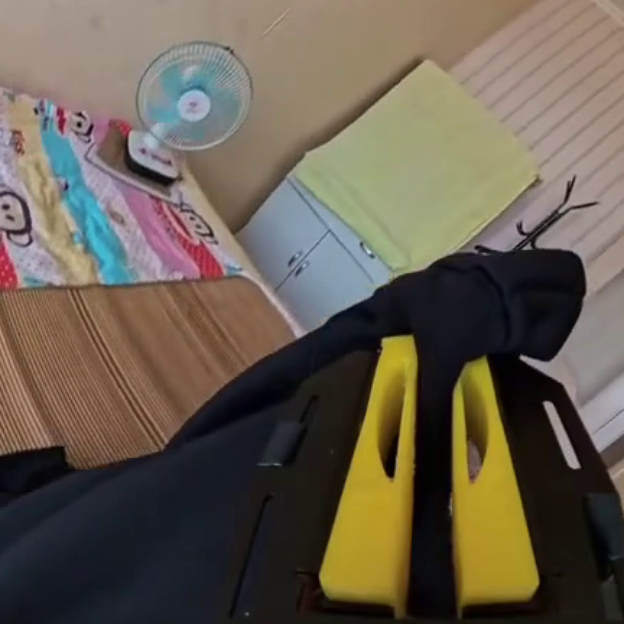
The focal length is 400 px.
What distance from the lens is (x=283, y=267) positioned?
2.502 metres

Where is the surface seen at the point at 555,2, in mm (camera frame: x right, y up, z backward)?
(1558, 2378, -2135)

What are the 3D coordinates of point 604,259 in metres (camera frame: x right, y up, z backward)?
(1.761, 0.368, -2.037)

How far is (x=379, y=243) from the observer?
2290 millimetres

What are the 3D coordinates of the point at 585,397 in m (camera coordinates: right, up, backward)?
(1.733, -0.547, -2.148)

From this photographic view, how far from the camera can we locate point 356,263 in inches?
91.94

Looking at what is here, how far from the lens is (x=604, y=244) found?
6.695 ft

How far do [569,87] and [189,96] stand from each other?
7.668 feet

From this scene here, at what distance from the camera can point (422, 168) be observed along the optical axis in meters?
2.228

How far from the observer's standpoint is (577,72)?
2.081m

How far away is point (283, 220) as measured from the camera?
2.509 m

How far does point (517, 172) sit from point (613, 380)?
4.836 ft

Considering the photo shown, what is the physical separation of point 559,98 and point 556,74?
0.204m

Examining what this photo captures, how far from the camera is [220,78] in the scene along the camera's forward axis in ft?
4.407

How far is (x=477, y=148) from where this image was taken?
211.9 centimetres

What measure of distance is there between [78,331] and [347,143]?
197.6 centimetres
